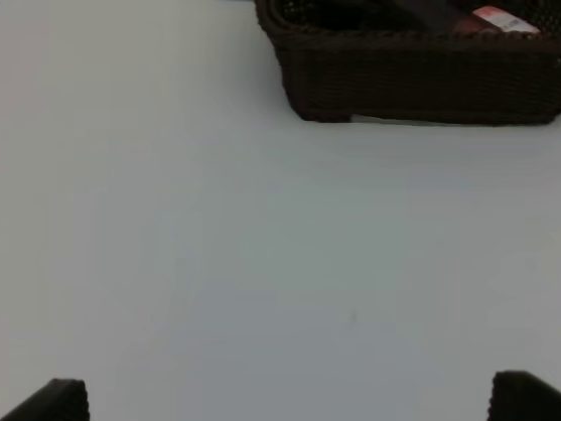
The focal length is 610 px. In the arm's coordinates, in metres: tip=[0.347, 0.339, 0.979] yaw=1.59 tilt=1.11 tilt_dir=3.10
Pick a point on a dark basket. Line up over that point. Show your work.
Dark basket: pixel (427, 81)
Going straight down, the gripper lands: below the image
Offset right in the image ≈ 0.139 m
Offset up in the image ≈ 0.348 m
Image right, in the arm's axes = (cos(yaw), sin(yaw)) = (cos(1.59), sin(1.59)) = (-0.019, 1.000)
Image up, in the arm's axes = (-sin(yaw), cos(yaw)) = (-1.000, -0.019)
Move = offset right × image right + offset up × image up = 0.139 × (-0.019, 1.000) + 0.348 × (-1.000, -0.019) = (-0.351, 0.132) m
Target = tip + move = (0.347, 0.339) + (-0.351, 0.132) = (-0.004, 0.471) m
Length of the move = √((-0.351)² + 0.132²) = 0.375 m
Already lined up (within 0.02 m)? 0.375 ≥ 0.02, so no
